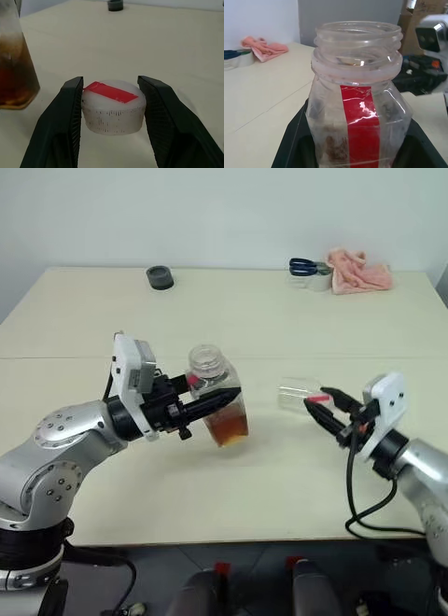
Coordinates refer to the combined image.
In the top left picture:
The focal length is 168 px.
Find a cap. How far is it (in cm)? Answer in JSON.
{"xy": [113, 108], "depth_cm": 7.7}
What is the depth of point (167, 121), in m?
0.063
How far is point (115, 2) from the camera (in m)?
0.638
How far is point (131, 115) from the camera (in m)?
0.078
